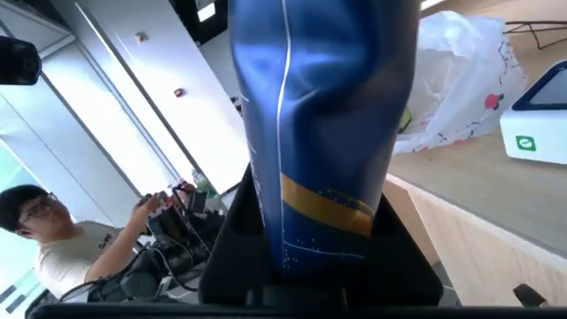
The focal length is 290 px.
Guess how far the spot at pixel <485, 63> is from the lens. Roughly is fine.
Answer:
392 millimetres.
Guess how far the spot at pixel <517, 18> is from the lens. Roughly is fine.
Answer:
653 millimetres.
Guess how far the spot at pixel <527, 175> is from the lens. Roughly is fine.
Answer:
305 millimetres.
Guess how far the spot at pixel <543, 15> is from the lens. Roughly is fine.
Answer:
604 millimetres.
